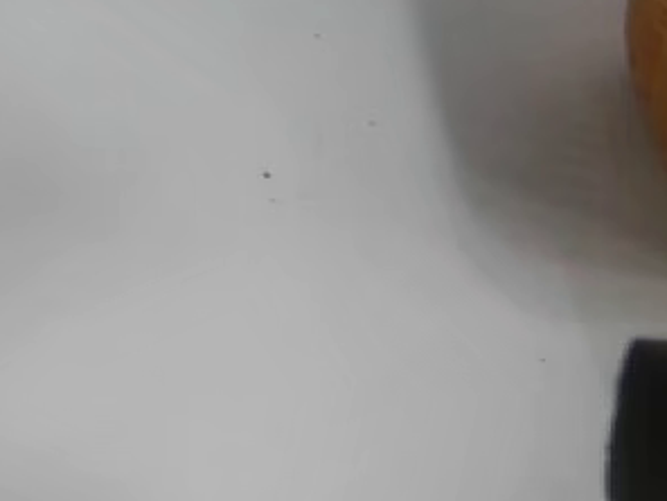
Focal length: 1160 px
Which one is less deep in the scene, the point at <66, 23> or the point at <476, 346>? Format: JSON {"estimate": "point at <476, 346>"}
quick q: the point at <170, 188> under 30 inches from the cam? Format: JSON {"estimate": true}
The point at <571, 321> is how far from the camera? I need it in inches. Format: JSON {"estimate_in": 17.0}
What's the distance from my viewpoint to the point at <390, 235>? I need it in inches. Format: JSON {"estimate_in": 17.5}
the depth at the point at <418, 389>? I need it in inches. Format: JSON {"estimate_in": 16.1}
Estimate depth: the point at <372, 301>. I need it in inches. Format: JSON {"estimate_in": 16.8}
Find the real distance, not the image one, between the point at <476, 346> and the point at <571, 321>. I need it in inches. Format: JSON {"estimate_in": 1.5}
